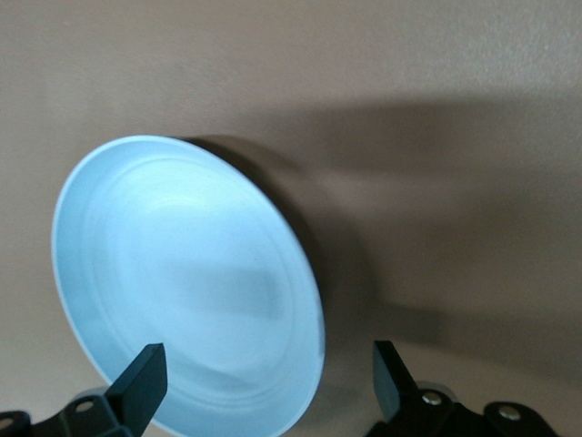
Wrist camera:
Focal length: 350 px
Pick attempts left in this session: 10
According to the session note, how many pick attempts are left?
There are 10 pick attempts left.
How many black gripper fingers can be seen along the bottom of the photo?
Two fingers
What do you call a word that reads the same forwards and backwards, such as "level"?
A palindrome
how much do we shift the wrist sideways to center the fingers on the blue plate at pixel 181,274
left by 63 mm
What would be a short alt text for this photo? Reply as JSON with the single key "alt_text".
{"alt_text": "A light blue plate on a plain greyish-beige surface, with shadows to its right"}
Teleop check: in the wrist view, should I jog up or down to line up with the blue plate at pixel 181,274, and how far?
up by 15 mm
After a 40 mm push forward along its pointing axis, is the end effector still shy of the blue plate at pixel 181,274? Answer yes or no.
yes
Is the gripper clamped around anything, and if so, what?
No, its jaws are wide apart and not clamped around anything.
